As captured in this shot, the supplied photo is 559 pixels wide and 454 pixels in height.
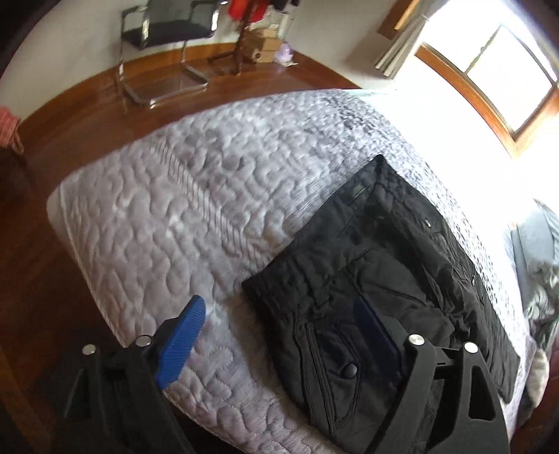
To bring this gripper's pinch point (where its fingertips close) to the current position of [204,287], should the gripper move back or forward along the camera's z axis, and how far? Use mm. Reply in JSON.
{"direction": "forward", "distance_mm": 31}

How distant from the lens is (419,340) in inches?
2.46

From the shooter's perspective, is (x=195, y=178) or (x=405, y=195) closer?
(x=195, y=178)

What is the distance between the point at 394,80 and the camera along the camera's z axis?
1.26 metres

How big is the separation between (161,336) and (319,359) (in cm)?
13.8

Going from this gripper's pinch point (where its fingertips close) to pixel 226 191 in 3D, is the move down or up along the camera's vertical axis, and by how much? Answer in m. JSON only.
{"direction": "up", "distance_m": 0.079}

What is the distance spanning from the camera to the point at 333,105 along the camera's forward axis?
413 mm

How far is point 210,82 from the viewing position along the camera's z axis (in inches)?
46.12

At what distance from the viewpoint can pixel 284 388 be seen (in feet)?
0.46

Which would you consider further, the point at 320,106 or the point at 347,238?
the point at 320,106

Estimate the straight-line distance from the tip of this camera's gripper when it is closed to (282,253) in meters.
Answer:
0.06

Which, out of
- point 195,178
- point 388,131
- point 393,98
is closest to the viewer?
point 195,178

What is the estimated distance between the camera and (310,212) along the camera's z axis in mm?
219

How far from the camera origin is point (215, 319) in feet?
0.50

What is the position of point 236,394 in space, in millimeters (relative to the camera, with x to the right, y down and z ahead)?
(-33, 121, 129)

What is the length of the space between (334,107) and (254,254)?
0.41m

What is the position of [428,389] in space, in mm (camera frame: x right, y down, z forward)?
(43, 44, 38)

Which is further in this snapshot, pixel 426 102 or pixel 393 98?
pixel 426 102

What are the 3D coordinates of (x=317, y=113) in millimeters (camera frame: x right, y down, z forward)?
(73, -235, 355)

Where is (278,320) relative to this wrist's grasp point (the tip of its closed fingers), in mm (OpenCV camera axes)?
(0, 32, 31)

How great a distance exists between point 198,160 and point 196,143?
0.087ft

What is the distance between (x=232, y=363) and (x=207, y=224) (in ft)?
0.40

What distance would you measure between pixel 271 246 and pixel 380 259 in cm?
12.8

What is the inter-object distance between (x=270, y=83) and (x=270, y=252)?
5.685 feet

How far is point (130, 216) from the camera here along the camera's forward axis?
6.30 inches

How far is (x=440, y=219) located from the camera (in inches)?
13.19

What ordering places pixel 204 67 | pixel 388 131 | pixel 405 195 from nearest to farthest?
pixel 405 195 < pixel 388 131 < pixel 204 67
